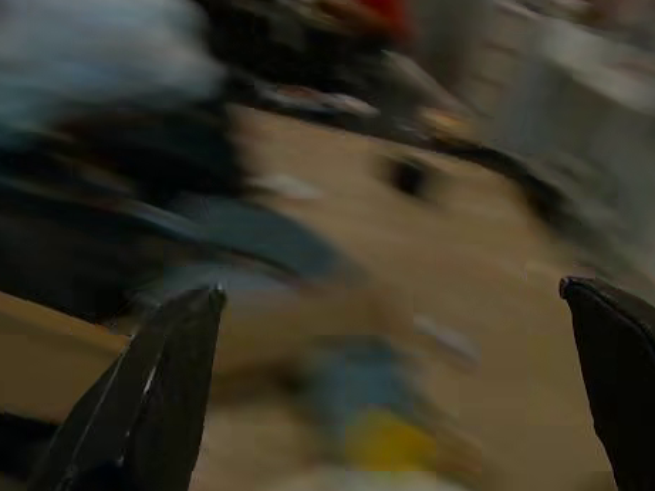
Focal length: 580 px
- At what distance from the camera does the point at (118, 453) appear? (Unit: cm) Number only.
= 6.6
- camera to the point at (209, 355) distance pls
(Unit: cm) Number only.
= 10.3
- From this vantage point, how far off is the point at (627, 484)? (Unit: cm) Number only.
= 8.3
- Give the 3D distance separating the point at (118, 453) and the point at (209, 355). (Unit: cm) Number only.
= 3.7
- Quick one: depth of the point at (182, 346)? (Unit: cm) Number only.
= 8.8
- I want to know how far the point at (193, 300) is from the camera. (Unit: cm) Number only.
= 9.8
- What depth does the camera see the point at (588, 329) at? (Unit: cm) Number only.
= 9.8
